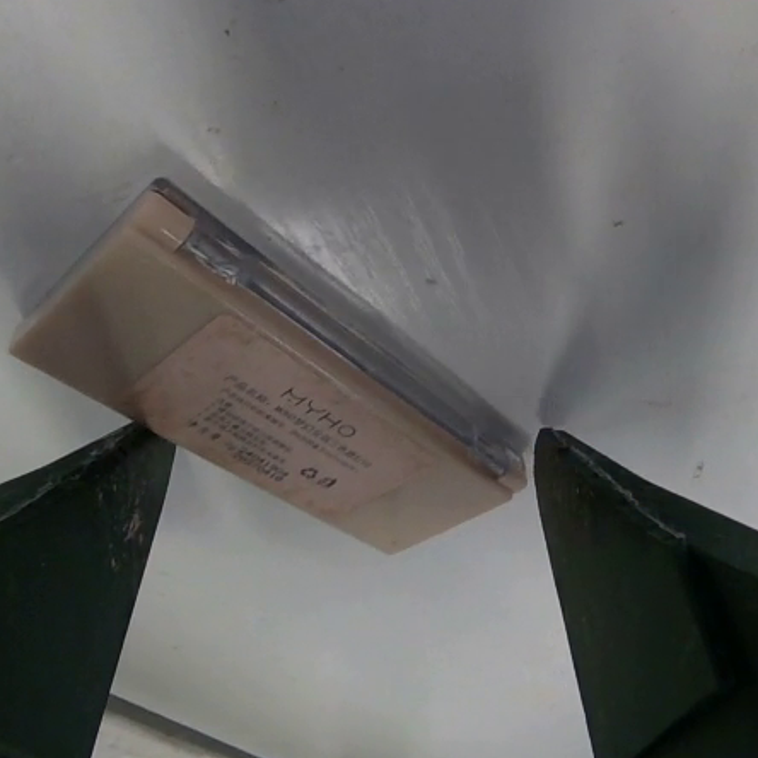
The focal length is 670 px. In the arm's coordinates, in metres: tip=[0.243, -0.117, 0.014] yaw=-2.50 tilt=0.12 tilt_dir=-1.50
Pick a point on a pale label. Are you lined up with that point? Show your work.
Pale label: at (229, 398)
Going straight down, the gripper lands at: (348, 438)
Gap right in the image ≈ -0.023 m
Gap up in the image ≈ 0.017 m
Image right, in the arm's axes = (cos(yaw), sin(yaw)) = (cos(-2.50), sin(-2.50)) = (-0.801, -0.598)
Image up, in the arm's axes = (-sin(yaw), cos(yaw)) = (0.598, -0.801)
Move = gap right × image right + gap up × image up = -0.023 × (-0.801, -0.598) + 0.017 × (0.598, -0.801) = (0.029, 0.000) m
Goal = tip + move = (0.243, -0.117) + (0.029, 0.000) = (0.272, -0.117) m
Length of the move = √(0.029² + 0.000²) = 0.029 m
Lined up (within 0.02 m)? 0.029 ≥ 0.02, so no
